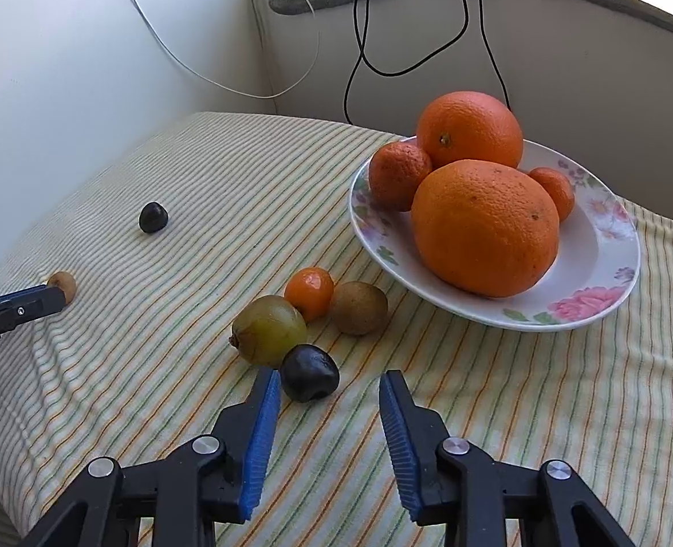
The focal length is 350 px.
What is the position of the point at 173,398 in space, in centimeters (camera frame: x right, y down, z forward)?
(-7.9, 6.0, 14.9)

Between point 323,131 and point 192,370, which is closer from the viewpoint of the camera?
point 192,370

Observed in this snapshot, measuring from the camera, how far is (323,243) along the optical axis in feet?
0.712

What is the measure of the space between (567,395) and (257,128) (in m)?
0.373

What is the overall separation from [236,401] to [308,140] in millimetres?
248

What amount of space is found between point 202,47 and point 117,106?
165 mm

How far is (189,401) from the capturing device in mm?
148

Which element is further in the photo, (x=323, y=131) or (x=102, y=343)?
(x=323, y=131)

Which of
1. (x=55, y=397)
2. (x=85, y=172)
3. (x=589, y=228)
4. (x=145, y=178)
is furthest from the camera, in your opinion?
(x=85, y=172)

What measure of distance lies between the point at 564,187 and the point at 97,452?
296 millimetres

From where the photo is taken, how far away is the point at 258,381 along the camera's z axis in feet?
0.336

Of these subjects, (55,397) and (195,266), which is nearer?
(55,397)

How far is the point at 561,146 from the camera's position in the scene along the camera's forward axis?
378 mm

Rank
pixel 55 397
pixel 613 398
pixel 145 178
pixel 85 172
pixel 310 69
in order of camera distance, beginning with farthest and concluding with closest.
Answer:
pixel 310 69 → pixel 85 172 → pixel 145 178 → pixel 55 397 → pixel 613 398

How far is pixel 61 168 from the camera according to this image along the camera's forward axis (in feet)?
1.065

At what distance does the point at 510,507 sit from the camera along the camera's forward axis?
61mm

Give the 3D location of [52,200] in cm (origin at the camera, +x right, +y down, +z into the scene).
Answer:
(-35.2, -9.7, 32.8)

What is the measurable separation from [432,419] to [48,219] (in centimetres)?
45.1

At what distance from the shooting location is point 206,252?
0.741 feet

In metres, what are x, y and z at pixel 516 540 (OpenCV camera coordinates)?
(0.068, 0.098, 0.090)

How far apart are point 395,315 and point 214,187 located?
0.664 feet

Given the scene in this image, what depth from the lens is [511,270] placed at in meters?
0.132

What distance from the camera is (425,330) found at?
16.5cm
